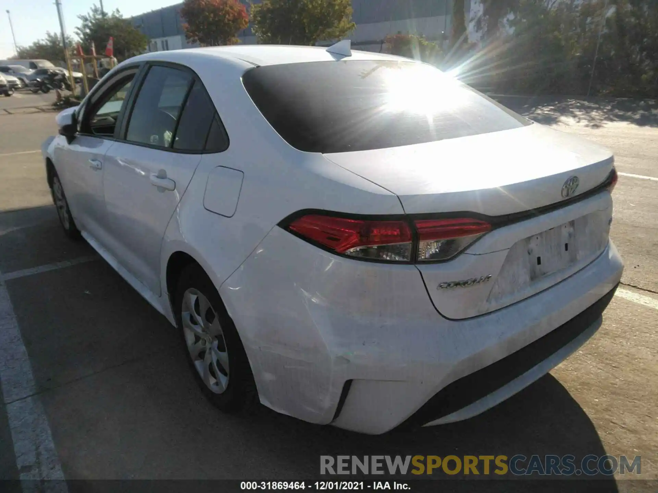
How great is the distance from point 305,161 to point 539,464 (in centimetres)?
163

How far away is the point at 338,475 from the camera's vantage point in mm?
2262

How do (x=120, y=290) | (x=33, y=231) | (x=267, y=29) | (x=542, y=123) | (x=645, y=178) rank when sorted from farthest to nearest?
(x=267, y=29)
(x=542, y=123)
(x=645, y=178)
(x=33, y=231)
(x=120, y=290)

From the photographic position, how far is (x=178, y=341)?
3.31m

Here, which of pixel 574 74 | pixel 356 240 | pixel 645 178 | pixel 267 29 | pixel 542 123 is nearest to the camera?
pixel 356 240

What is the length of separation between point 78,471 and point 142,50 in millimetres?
49445

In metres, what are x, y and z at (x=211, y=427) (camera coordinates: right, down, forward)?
(-0.56, 0.86, 2.53)

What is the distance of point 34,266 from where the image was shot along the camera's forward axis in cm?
455

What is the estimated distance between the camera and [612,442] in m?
2.37

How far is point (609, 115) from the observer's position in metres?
12.8

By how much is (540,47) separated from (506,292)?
19023mm

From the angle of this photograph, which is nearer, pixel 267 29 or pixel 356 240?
pixel 356 240

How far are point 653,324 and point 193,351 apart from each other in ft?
9.14

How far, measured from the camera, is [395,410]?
1.86 meters

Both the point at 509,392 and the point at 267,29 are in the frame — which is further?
the point at 267,29

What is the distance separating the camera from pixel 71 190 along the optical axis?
4.31m

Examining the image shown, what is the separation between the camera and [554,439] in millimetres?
2404

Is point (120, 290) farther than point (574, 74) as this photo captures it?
No

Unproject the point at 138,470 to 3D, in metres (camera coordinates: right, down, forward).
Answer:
(-0.82, 0.97, 2.29)

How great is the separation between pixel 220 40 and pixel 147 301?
117 feet

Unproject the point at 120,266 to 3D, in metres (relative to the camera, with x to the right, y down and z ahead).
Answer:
(-1.41, 0.13, 3.57)

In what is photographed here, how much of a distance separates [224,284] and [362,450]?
976 millimetres

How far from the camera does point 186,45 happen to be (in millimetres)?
56375
